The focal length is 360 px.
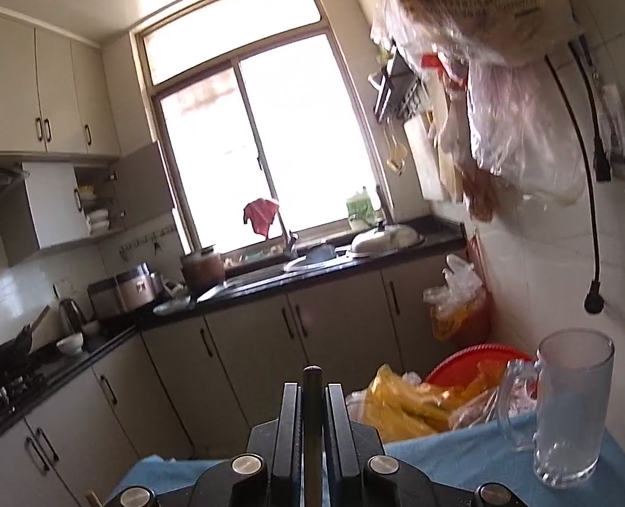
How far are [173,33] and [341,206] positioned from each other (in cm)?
160.4

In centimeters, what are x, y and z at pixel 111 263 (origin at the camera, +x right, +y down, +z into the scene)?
(-128.2, 2.9, 205.0)

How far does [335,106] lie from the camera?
1.874 meters

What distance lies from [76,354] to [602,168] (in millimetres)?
1693

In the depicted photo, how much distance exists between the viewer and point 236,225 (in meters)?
2.069

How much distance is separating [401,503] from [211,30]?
2.444 metres

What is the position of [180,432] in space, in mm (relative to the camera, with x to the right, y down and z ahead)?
(-657, 871, 1531)

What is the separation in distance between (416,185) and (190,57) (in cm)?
157.0

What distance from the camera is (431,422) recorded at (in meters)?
0.670

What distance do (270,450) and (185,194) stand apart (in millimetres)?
2162

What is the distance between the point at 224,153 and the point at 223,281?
2.462 feet

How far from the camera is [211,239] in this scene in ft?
6.877

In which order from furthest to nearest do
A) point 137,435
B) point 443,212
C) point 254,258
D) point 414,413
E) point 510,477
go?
point 254,258, point 443,212, point 137,435, point 414,413, point 510,477

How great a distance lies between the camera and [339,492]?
67mm

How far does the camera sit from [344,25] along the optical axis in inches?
66.72

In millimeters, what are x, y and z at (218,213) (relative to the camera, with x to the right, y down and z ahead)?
(-549, -244, 2069)

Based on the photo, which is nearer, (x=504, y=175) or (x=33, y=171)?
(x=504, y=175)

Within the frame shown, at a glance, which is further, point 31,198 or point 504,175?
point 31,198

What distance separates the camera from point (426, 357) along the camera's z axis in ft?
4.414

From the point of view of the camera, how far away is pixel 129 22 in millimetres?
1753

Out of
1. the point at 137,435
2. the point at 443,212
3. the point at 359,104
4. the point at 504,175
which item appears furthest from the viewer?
the point at 359,104

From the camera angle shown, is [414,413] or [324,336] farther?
[324,336]

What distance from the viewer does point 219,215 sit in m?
2.072
